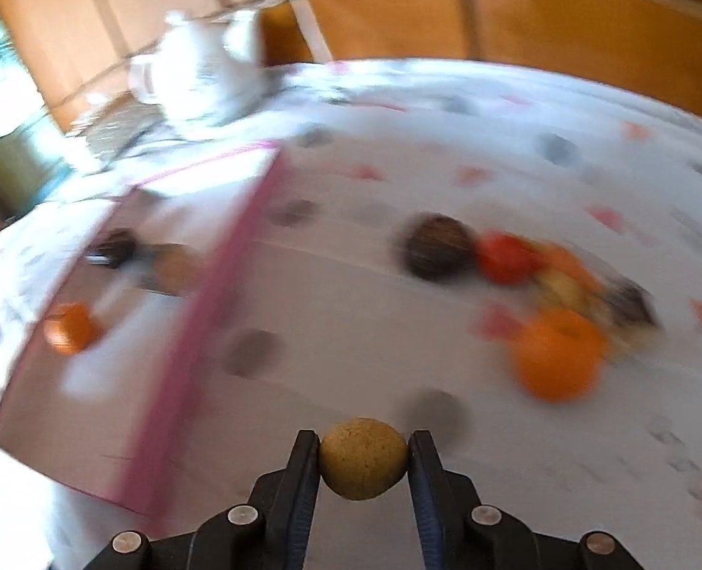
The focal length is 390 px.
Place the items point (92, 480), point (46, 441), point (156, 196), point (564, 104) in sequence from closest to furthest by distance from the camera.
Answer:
point (92, 480), point (46, 441), point (564, 104), point (156, 196)

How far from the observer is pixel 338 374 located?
0.605 feet

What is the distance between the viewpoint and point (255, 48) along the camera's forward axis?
0.44 meters

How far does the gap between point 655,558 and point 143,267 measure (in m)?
0.32

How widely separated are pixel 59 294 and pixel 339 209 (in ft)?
0.84

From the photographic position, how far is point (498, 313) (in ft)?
0.62

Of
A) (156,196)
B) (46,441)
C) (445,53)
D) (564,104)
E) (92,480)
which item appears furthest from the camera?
(445,53)

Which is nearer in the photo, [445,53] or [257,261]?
[257,261]

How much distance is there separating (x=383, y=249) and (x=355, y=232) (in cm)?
2.7

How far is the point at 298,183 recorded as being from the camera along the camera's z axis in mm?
312

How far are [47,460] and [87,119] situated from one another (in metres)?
0.65

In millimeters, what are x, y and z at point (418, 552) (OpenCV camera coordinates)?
(25, 100, 119)

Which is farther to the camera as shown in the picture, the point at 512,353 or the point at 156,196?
the point at 156,196

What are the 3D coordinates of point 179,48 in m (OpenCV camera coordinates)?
(-0.226, -0.323, 0.410)

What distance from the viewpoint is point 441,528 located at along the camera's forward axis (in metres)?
0.07

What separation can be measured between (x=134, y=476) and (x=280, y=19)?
22.99 inches

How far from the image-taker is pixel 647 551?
9.2cm

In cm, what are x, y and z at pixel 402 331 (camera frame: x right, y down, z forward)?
(2.6, 2.3, 19.4)

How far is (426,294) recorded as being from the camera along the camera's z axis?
0.21m

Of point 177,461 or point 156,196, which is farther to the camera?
point 156,196

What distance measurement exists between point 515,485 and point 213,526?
0.392 ft

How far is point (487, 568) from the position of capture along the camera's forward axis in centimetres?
5.6

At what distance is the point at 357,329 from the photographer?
201 mm
